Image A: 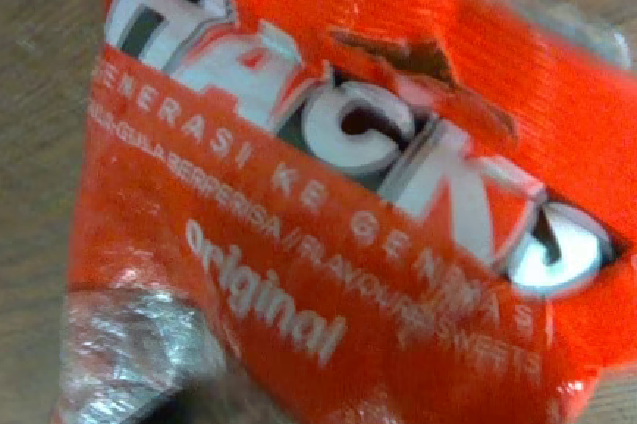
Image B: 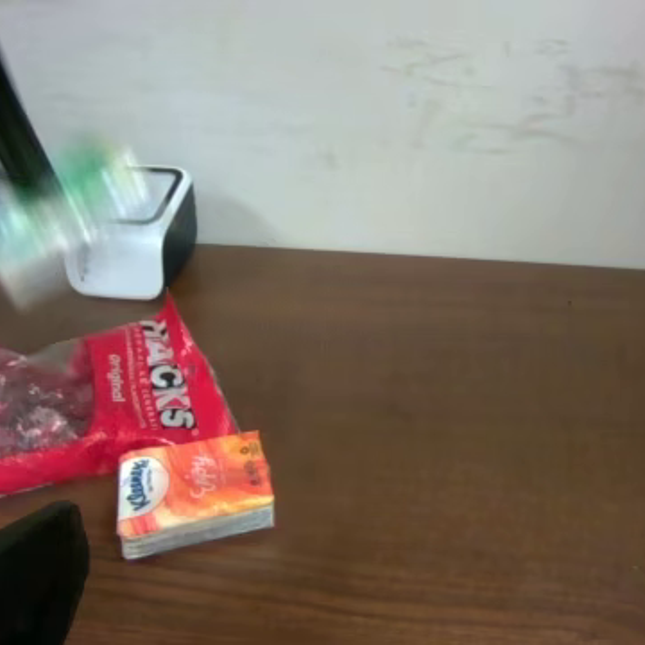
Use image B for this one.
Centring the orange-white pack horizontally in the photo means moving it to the right.
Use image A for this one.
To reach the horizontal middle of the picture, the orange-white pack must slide left.
